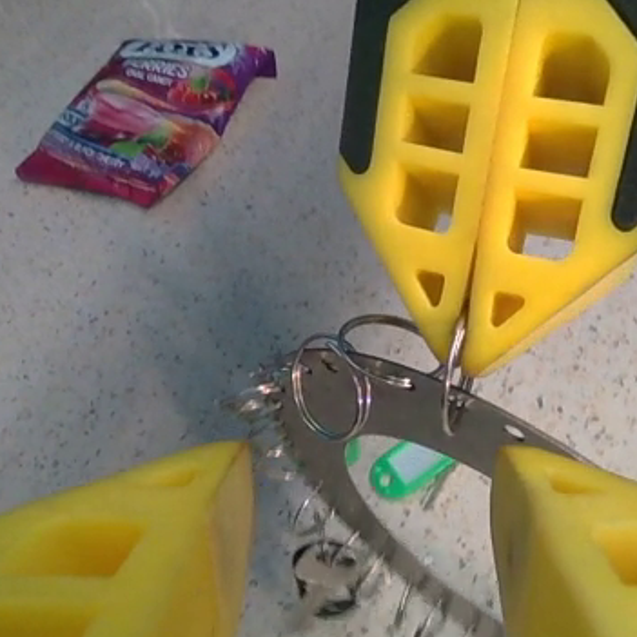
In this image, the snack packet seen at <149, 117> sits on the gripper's left.
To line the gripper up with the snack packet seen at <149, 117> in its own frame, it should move 0.151 metres left and 0.079 metres down.
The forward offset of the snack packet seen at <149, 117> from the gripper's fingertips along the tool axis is 0.387 metres.
